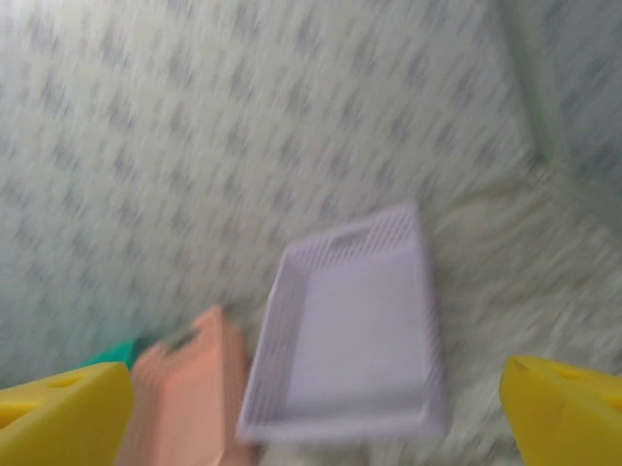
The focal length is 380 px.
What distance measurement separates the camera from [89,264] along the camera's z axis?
2.278 feet

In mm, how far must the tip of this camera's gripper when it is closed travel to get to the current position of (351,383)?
470

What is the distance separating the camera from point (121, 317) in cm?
77.7

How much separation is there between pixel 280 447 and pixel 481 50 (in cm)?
64.7

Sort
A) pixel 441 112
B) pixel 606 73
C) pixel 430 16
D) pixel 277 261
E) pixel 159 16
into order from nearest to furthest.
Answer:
pixel 606 73 < pixel 159 16 < pixel 430 16 < pixel 441 112 < pixel 277 261

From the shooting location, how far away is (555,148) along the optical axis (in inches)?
24.61

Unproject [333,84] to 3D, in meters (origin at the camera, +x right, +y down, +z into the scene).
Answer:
(0.032, -0.223, 0.569)

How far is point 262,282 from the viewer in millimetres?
770

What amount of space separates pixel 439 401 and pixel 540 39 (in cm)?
48.4

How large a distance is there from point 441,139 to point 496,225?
0.171 metres

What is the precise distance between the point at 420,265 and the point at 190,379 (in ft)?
1.595

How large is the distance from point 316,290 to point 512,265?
1.073 ft

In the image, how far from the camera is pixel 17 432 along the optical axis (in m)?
0.062

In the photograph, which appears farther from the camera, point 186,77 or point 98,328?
point 98,328

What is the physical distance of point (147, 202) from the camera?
0.639 metres

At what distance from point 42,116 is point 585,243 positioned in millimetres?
768

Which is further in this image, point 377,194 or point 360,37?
point 377,194

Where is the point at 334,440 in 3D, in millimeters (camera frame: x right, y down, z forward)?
(27, 251, 457)

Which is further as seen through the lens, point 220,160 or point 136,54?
point 220,160

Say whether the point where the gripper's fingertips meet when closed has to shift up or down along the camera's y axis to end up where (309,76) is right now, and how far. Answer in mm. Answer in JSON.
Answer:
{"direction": "up", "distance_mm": 267}

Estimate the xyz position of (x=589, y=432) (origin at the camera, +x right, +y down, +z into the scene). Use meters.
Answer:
(0.049, 0.035, 0.066)

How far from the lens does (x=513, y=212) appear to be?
23.02 inches

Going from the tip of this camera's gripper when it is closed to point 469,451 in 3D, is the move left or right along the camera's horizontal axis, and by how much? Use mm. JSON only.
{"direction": "right", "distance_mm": 166}

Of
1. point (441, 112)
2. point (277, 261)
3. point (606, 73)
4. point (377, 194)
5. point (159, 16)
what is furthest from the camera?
point (277, 261)

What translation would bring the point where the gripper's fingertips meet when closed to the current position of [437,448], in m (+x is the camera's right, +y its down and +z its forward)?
(0.138, 0.203, 0.324)

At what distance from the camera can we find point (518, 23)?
51.8cm

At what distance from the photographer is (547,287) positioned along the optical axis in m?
0.474
